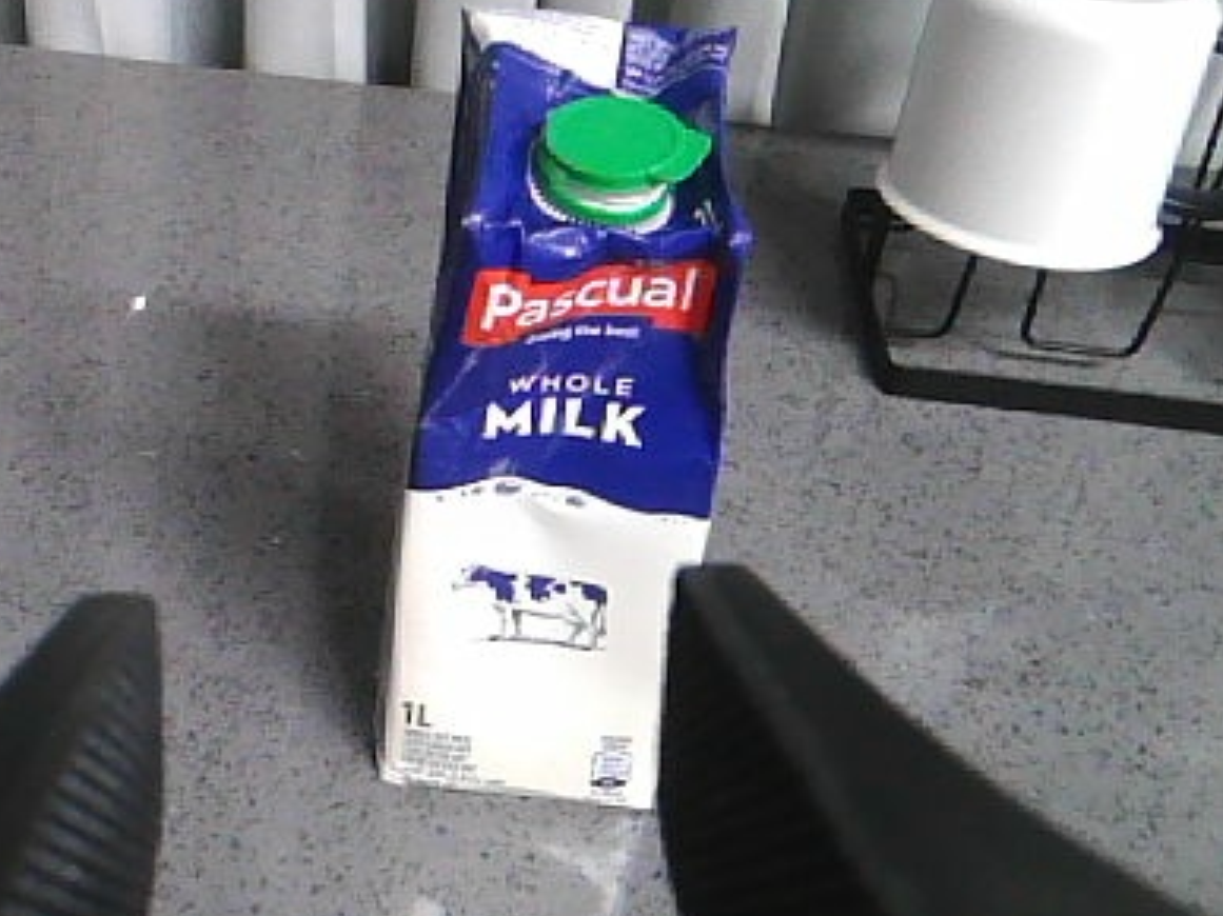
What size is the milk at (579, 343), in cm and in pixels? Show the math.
Actual size: about 20.5 cm
Endpoints: (520, 795), (622, 28)
Size in pixels = sqrt((622 - 520)^2 + (795 - 28)^2) = 774 px
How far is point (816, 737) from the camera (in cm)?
8.9
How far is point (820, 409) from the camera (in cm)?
57.4
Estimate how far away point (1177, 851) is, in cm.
42.6
